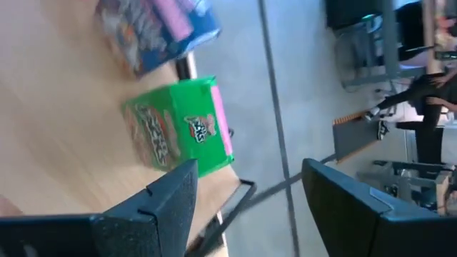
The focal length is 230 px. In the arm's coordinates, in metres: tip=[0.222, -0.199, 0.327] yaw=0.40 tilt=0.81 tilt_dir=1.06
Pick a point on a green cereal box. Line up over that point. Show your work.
Green cereal box: at (175, 115)
Where the gripper would land: (131, 158)
Offset right in the picture: about 0.000 m
Offset up in the picture: about 0.035 m
Picture right, in the arm's axes = (cos(yaw), sin(yaw)) = (cos(0.40), sin(0.40)) = (0.921, 0.389)
Picture up, in the arm's axes = (-sin(yaw), cos(yaw)) = (-0.389, 0.921)
Move = offset right * picture right + offset up * picture up = 0.000 * (0.921, 0.389) + 0.035 * (-0.389, 0.921) = (-0.014, 0.032) m
Target = tip + move = (0.222, -0.199) + (-0.014, 0.032) = (0.208, -0.167) m
Length of the move = sqrt((-0.014)^2 + 0.032^2) = 0.035 m
Lined up before moving (within 0.02 m)? 0.035 >= 0.02, so no
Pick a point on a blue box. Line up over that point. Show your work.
Blue box: at (154, 28)
Where the gripper would land: (131, 158)
Offset right in the picture: about -0.020 m (measured in the arm's xy plane; from this camera angle, the point appears right of the landing spot)
Offset up in the picture: about 0.095 m
Picture right, in the arm's axes = (cos(yaw), sin(yaw)) = (cos(0.40), sin(0.40)) = (0.921, 0.389)
Picture up, in the arm's axes = (-sin(yaw), cos(yaw)) = (-0.389, 0.921)
Move = offset right * picture right + offset up * picture up = -0.020 * (0.921, 0.389) + 0.095 * (-0.389, 0.921) = (-0.055, 0.080) m
Target = tip + move = (0.222, -0.199) + (-0.055, 0.080) = (0.167, -0.119) m
Length of the move = sqrt((-0.055)^2 + 0.080^2) = 0.097 m
Lined up before moving (within 0.02 m)? 0.097 >= 0.02, so no
